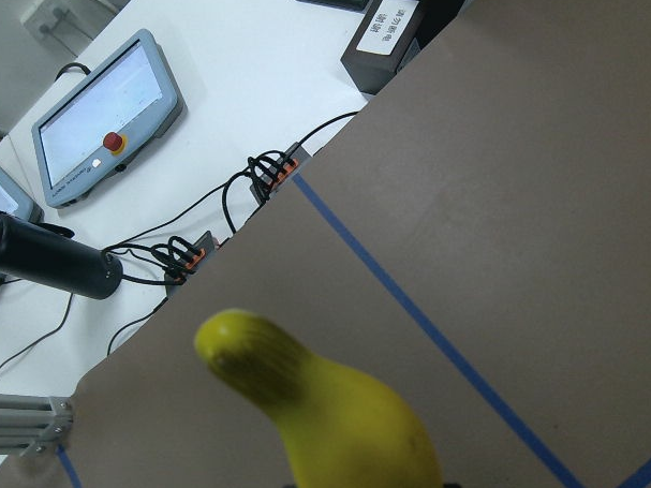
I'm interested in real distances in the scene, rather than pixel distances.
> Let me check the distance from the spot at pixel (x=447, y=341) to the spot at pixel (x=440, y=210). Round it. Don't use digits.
twelve centimetres
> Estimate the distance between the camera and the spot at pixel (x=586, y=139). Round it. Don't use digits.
forty-two centimetres
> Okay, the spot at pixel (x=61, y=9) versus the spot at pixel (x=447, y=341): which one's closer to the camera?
the spot at pixel (x=447, y=341)
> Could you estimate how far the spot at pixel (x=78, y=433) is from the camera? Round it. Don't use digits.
fifty-five centimetres
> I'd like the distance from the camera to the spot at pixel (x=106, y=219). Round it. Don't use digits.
eighty-one centimetres
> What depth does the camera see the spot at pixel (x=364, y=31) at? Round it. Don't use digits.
sixty-two centimetres
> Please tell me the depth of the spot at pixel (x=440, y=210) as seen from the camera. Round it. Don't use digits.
forty-six centimetres
